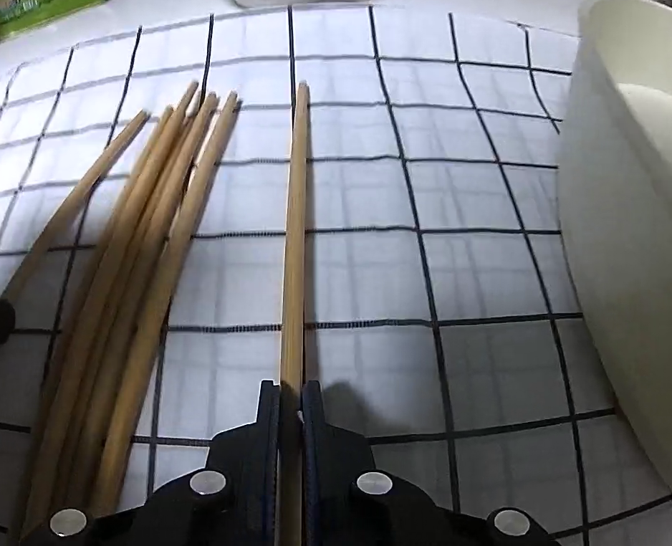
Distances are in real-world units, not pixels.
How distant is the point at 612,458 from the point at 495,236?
99 millimetres

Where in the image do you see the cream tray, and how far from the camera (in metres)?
[643,237], 0.097 metres

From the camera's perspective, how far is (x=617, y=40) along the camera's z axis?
17.7cm

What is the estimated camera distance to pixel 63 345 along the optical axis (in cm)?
13.8

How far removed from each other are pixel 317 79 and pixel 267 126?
4.4 cm

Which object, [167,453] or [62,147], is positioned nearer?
[167,453]

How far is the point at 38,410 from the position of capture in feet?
0.410

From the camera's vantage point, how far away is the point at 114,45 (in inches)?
8.82

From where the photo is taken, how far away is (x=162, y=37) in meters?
0.226

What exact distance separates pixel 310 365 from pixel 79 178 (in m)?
0.143

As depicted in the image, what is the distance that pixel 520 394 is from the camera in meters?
0.138

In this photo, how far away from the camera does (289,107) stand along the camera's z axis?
20.6 centimetres

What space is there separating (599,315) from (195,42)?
0.245 meters

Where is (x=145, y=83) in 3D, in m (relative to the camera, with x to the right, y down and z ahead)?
(-0.105, -0.109, 0.216)

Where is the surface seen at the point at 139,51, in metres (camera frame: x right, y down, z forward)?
(-0.114, -0.136, 0.223)

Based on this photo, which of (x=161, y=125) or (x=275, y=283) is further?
(x=161, y=125)

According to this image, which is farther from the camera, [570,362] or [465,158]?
[465,158]

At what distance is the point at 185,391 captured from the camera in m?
0.134
